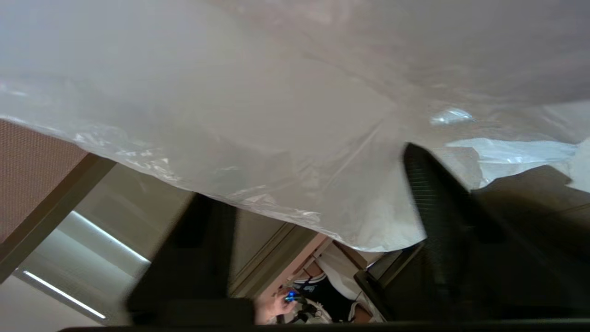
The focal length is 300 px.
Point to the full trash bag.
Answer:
(230, 115)

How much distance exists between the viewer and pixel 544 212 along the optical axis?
32.2 cm

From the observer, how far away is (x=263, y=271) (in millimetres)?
798

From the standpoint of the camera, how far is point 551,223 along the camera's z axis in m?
0.313
